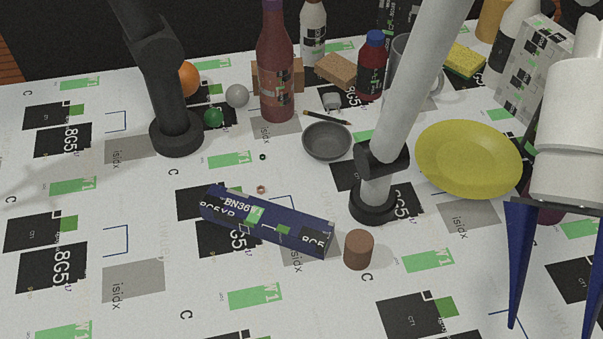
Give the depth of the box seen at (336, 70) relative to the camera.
96.2 centimetres

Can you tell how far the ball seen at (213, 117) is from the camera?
87.5 centimetres

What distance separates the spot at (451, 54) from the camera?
98.8 centimetres

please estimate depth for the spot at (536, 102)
85.9 centimetres

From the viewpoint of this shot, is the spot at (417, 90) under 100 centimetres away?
yes

